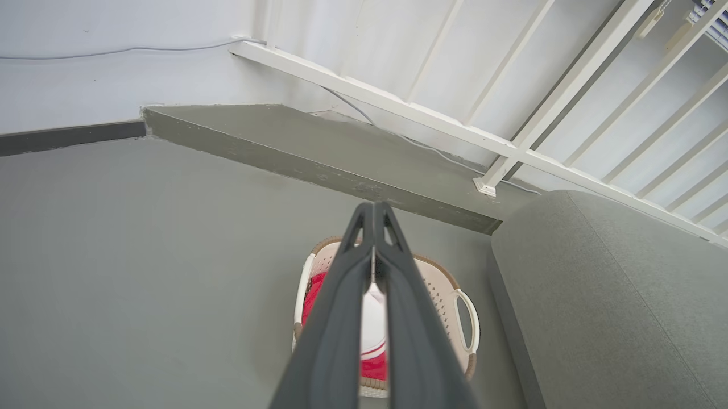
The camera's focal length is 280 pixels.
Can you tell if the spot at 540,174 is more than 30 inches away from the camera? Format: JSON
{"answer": true}
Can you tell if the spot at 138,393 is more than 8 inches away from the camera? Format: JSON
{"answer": true}
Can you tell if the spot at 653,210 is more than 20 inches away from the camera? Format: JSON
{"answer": true}
